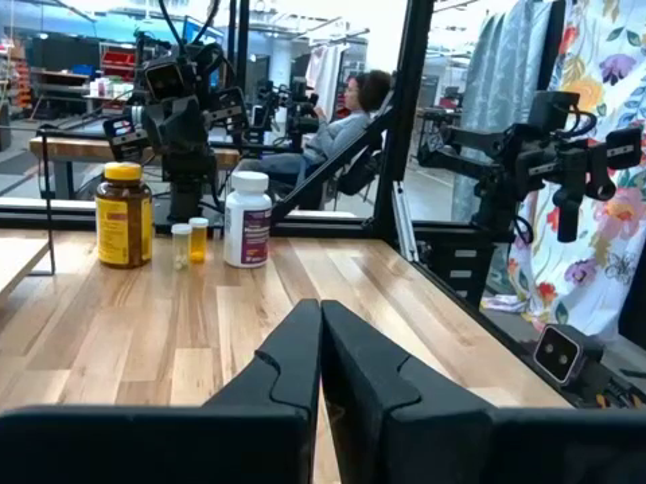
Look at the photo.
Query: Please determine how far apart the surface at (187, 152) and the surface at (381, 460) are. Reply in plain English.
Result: About 24.8 inches apart.
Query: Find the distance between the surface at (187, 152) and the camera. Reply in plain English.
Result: 24.9 inches from the camera.
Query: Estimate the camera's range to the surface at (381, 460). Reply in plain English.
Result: Looks like 2.5 inches.
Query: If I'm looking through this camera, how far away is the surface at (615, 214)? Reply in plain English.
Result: About 74.5 inches.
